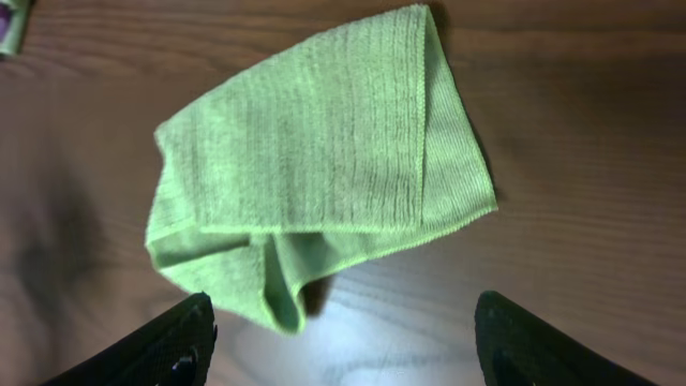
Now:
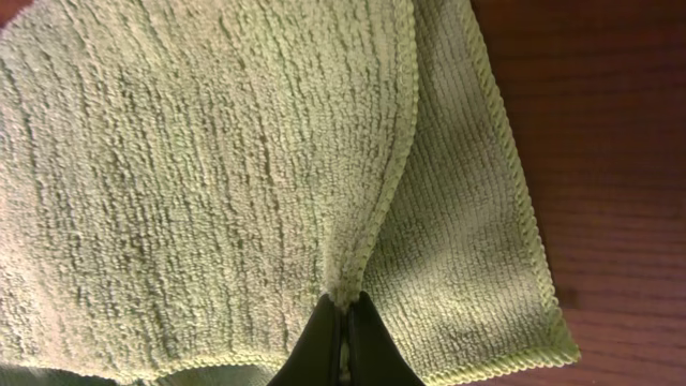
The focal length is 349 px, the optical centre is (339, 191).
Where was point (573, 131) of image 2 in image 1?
[491, 123]
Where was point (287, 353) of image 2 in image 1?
[352, 222]
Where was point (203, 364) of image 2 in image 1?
[305, 230]
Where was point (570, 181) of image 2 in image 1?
[491, 146]
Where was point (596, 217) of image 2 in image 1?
[503, 163]
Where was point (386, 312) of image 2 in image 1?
[401, 203]
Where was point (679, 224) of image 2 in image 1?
[539, 167]
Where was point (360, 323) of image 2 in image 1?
on the gripper
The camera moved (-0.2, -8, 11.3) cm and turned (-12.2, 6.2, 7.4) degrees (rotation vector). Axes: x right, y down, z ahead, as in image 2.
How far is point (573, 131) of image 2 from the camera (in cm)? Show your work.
In image 1: (491, 123)
Lens distortion: small
Corrected for the turn = (491, 123) rotated by (12.2, -6.2, -7.4) degrees = (442, 28)
Disparity in x = 442 - 573 = -131 px
Pixels from centre = 442 - 339 = 103 px
Depth = (focal length * move right - pixels from centre * move ahead) / disparity = (349 * (-0.2) - 103 * 11.3) / (-131) = (-69.8 - 1163.9) / (-131) = -1233.7 / (-131) = 9.4 cm
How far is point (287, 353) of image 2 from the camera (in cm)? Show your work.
In image 1: (352, 222)
Lens distortion: small
Corrected for the turn = (352, 222) rotated by (12.2, -6.2, -7.4) degrees = (313, 148)
Disparity in y = 148 - 353 = -205 px
Pixels from centre = 148 - 191 = -43 px
Depth = (focal length * move down - pixels from centre * move ahead) / disparity = (349 * (-8) - (-43) * 11.3) / (-205) = (-2792 - (-485.9)) / (-205) = -2306.1 / (-205) = 11.2 cm
